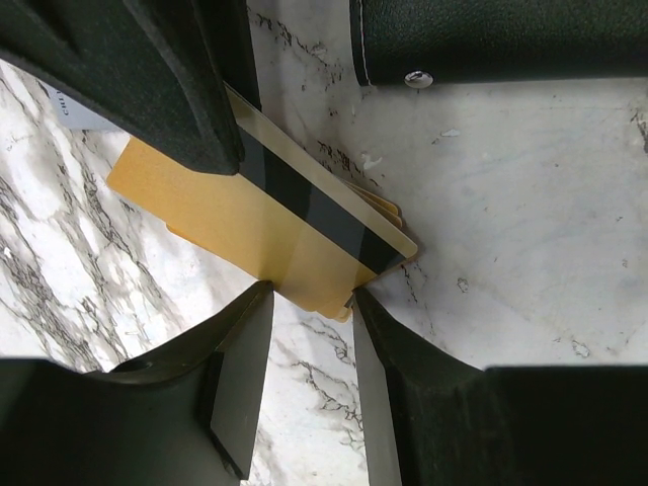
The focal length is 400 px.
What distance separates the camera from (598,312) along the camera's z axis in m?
0.123

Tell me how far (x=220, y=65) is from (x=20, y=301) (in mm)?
244

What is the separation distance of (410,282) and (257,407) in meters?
0.066

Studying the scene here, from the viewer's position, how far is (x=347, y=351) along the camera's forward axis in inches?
6.65

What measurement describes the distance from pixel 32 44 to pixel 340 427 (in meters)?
0.187

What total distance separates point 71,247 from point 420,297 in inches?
6.99

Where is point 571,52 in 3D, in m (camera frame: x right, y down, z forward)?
(0.052, -0.042, 0.083)

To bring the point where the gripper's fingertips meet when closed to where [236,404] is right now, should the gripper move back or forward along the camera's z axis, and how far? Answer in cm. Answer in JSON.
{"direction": "back", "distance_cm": 5.4}

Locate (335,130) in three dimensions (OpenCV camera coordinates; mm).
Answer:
(3, -37, 125)

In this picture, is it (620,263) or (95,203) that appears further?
(95,203)

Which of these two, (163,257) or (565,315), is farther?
(163,257)

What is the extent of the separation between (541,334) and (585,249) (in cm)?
3.4

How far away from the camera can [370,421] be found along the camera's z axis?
0.307 ft

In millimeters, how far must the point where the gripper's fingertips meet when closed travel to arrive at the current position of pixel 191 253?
60

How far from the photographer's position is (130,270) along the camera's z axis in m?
0.195

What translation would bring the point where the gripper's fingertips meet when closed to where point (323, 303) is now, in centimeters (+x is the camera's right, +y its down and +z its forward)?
(0.5, 0.3, 0.5)

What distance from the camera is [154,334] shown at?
0.214 m

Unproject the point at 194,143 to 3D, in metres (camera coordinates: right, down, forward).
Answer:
(-0.029, -0.023, 0.086)

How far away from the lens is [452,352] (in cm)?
15.0

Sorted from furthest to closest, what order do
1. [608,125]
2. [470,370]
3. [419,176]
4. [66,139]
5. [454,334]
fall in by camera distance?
1. [66,139]
2. [454,334]
3. [419,176]
4. [608,125]
5. [470,370]

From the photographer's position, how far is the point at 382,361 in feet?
0.257

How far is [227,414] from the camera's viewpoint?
8.6 cm

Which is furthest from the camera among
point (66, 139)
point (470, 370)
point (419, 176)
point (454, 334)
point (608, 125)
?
point (66, 139)

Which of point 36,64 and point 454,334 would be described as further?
point 454,334

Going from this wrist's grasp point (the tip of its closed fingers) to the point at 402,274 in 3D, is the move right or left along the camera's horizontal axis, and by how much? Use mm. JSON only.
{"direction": "right", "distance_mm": 33}

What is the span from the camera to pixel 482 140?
0.365ft
